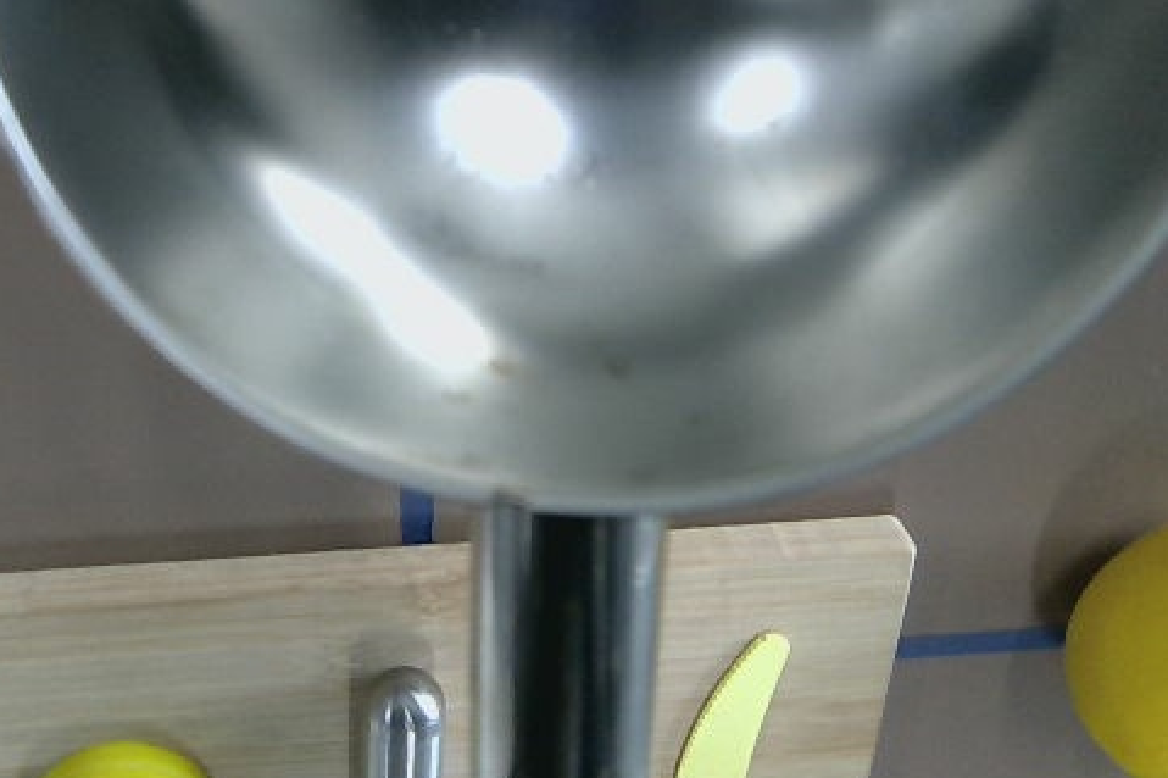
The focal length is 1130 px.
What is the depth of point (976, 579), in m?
0.369
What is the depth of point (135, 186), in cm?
11.3
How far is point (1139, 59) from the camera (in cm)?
12.1
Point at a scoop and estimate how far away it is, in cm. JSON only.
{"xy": [540, 47], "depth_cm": 14.6}
